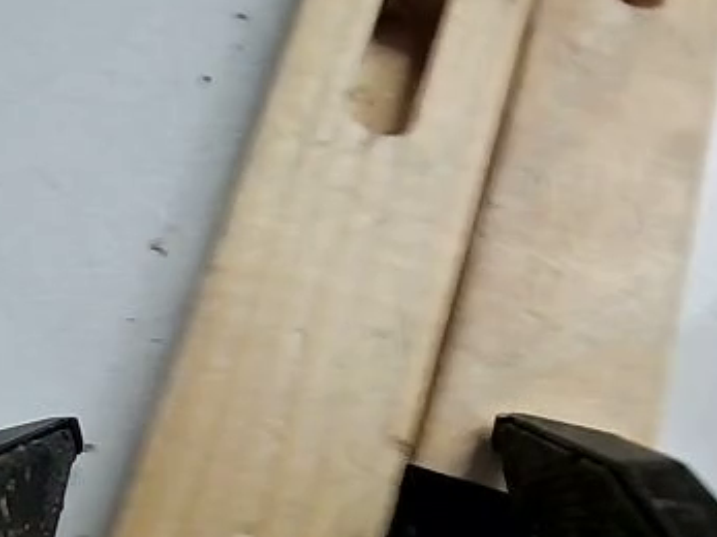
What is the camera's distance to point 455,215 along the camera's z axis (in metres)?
0.107

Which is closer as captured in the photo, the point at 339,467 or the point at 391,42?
the point at 339,467

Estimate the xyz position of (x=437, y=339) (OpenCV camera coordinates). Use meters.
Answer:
(0.012, 0.011, 0.100)

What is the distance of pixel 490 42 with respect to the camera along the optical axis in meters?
0.119

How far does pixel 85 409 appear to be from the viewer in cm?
9.2

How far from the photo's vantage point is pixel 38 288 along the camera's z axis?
0.315ft

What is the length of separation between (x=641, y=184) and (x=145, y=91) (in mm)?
86

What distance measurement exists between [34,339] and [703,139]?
0.116m

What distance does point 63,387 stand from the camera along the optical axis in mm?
92

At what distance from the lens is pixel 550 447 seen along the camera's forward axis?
0.255 feet

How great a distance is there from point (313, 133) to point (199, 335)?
0.038 meters

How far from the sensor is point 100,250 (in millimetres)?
102

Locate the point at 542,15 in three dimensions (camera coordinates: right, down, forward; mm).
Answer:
(31, -42, 125)

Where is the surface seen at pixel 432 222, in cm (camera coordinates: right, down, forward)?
(1.1, -0.7, 10.5)

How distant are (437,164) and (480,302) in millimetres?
23

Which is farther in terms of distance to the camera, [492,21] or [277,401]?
[492,21]

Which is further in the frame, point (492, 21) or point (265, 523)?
point (492, 21)

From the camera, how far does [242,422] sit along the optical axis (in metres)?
0.086

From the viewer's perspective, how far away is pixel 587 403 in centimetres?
10.3

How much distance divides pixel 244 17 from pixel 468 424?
3.35 inches
